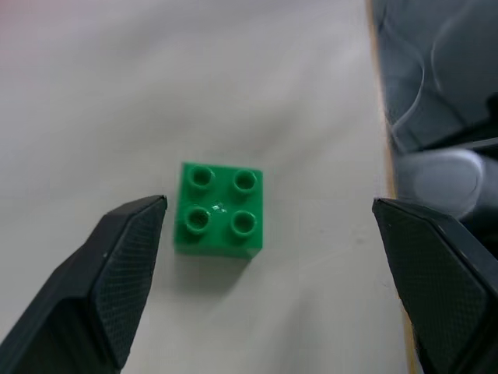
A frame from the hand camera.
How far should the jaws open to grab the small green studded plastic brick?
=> 3.1cm
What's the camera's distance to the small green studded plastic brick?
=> 11.2cm
